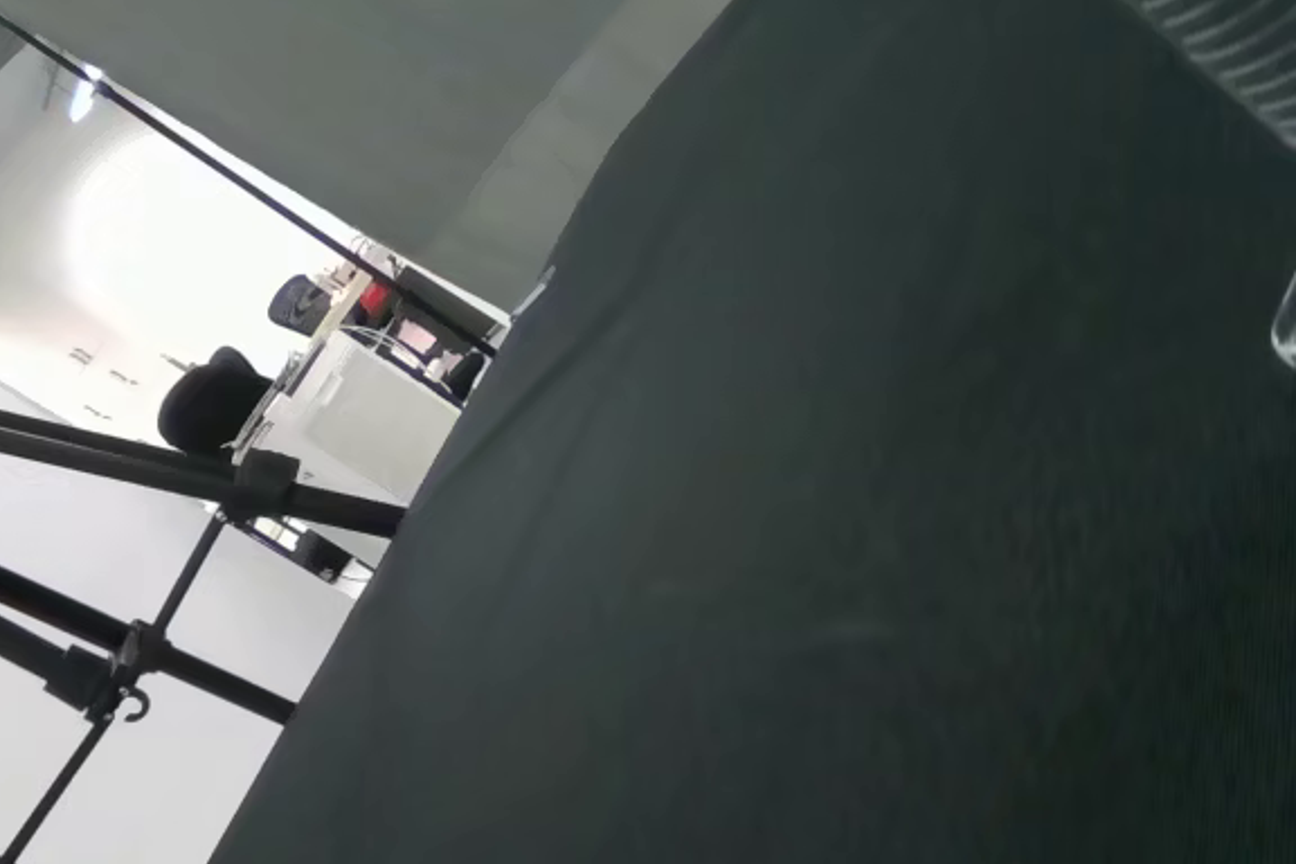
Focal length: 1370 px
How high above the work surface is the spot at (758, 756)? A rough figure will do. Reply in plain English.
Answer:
Measured up from the work surface, the spot at (758, 756) is at 0 mm.
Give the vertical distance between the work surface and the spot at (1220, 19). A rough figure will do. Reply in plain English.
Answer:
Relative to the work surface, the height of the spot at (1220, 19) is 44 mm.
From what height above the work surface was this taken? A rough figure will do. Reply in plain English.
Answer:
The camera is 100 mm above the work surface.
